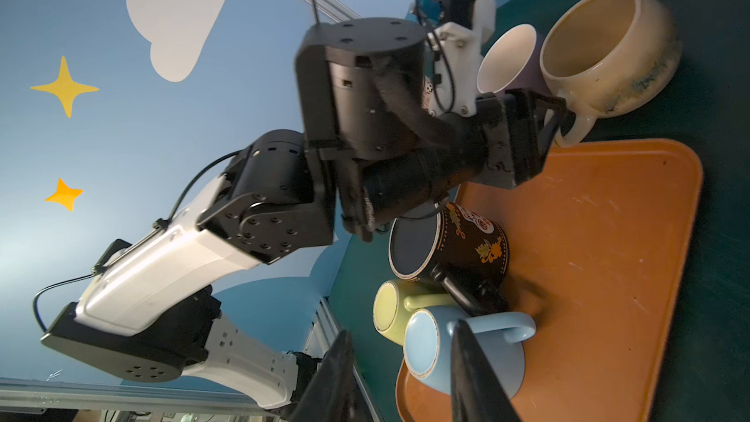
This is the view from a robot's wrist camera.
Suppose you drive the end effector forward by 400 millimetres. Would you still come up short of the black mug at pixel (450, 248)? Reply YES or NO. NO
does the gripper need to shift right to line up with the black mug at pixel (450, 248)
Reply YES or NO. YES
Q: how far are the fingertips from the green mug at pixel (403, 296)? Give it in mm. approximately 252 millimetres
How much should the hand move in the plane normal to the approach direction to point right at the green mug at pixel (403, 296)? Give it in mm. right 19 millimetres, then down 171 millimetres
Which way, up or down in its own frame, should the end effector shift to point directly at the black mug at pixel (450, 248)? down
